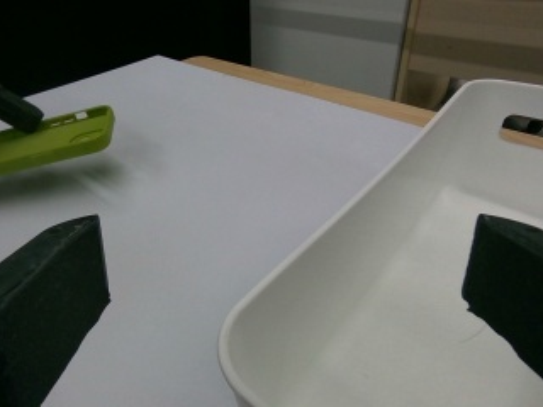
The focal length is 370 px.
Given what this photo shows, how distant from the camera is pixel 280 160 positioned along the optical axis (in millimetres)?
373

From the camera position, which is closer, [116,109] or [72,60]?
[116,109]

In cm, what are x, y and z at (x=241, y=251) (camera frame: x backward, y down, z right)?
(-27.2, 3.6, -2.2)

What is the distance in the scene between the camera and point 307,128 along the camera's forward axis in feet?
1.412

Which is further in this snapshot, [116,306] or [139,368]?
[116,306]

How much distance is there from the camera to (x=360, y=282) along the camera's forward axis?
0.220 metres

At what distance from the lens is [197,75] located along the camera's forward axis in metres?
0.593

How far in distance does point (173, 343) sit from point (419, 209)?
0.193 m

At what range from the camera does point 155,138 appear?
42.3 centimetres

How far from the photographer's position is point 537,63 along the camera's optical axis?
1200 mm

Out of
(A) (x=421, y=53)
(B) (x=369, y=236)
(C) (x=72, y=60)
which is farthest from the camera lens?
(A) (x=421, y=53)

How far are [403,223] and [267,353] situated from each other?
14.1 cm

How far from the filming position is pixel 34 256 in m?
0.066

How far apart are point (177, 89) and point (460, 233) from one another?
436mm

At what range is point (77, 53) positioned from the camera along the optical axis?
42.30 inches

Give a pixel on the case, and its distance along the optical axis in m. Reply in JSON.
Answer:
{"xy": [26, 144], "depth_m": 0.327}

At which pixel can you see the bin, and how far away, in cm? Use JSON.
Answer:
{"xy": [365, 229], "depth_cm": 18.8}

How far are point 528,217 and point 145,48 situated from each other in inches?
50.23

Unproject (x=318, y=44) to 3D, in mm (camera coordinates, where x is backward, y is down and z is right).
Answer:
(-1589, -681, 198)
